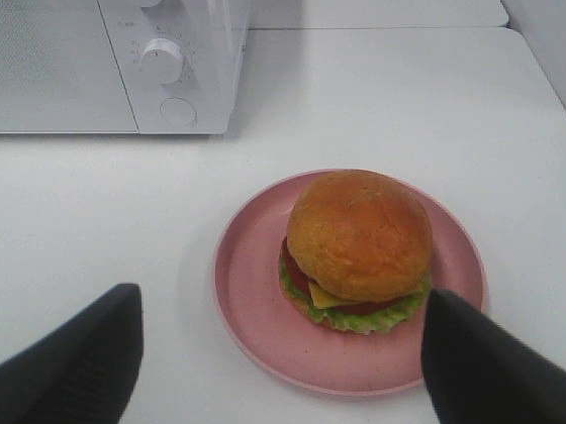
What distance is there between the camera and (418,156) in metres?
0.511

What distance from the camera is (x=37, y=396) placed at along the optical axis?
72mm

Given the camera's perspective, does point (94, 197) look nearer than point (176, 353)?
No

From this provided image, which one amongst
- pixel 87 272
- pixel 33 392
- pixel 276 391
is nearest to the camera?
pixel 33 392

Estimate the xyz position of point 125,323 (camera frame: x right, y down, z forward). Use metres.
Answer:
(-0.032, 0.023, 0.106)

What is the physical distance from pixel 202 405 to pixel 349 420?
0.332ft

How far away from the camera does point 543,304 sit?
39.8 centimetres

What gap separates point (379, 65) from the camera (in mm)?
619

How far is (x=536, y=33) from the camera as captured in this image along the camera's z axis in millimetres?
634

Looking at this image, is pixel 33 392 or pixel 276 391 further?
pixel 276 391

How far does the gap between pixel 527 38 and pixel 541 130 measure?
0.192m

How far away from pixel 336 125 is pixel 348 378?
11.27 inches

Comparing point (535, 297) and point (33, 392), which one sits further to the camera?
point (535, 297)

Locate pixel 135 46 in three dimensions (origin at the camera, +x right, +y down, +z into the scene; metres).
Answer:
(-0.131, -0.148, 0.450)

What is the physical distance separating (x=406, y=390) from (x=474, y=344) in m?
0.266

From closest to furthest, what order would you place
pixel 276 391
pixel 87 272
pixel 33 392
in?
pixel 33 392 → pixel 276 391 → pixel 87 272

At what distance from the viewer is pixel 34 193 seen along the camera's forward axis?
500 mm

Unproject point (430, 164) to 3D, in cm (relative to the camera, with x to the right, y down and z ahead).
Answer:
(14.7, -4.8, 50.4)

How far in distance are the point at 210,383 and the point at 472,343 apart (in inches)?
11.89

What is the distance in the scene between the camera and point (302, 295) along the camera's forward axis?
0.363 metres

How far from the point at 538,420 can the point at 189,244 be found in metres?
0.393

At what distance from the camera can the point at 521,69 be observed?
600 millimetres

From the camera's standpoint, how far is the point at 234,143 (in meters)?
0.536
